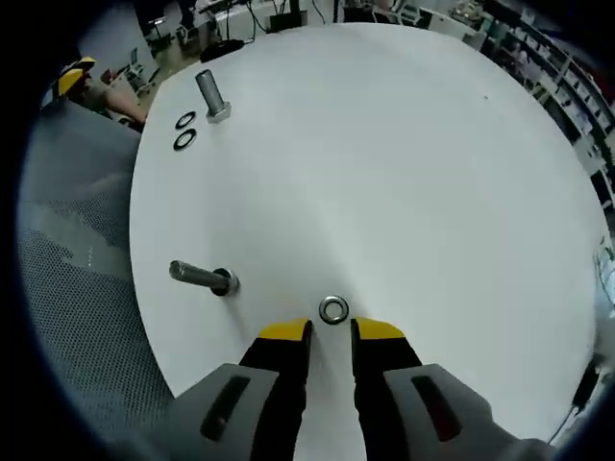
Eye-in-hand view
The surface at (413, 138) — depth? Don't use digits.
Nineteen centimetres
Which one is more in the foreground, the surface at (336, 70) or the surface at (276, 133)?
The surface at (276, 133)
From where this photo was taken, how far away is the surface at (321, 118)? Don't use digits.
Nineteen centimetres
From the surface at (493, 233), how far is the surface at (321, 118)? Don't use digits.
Twenty-one centimetres
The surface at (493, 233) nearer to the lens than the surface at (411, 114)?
Yes
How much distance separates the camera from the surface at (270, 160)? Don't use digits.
Seventeen centimetres
